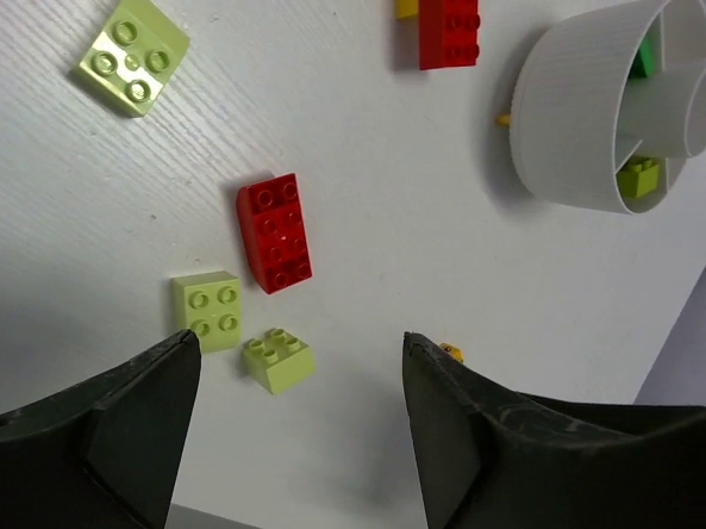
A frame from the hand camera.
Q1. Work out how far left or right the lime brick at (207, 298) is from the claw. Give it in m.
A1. Left by 0.052 metres

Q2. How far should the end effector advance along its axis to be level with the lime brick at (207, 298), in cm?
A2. ~6.9 centimetres

